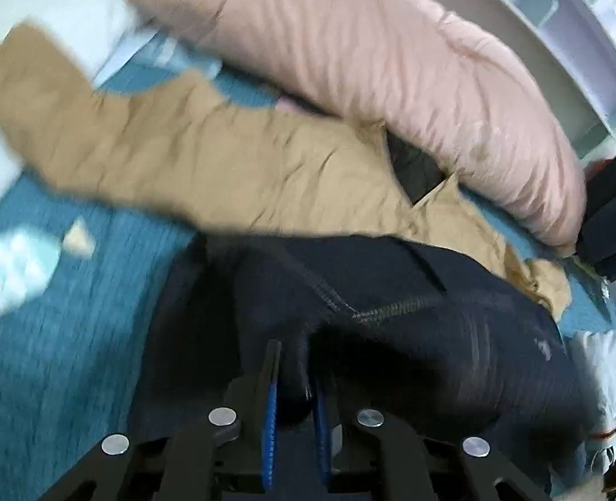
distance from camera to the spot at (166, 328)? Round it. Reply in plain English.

About 8 inches.

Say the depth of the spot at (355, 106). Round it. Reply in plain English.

Looks like 18 inches.

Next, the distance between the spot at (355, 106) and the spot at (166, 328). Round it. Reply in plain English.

15 inches or so.

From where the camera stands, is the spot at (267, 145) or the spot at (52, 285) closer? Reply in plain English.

the spot at (52, 285)

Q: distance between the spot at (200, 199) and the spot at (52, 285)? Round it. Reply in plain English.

About 5 inches apart.

